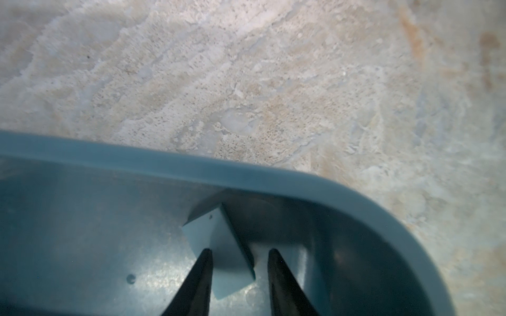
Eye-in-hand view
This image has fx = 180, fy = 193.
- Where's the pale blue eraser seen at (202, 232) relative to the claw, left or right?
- Should be left.
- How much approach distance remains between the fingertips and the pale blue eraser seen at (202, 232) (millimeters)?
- It's 7 millimeters.
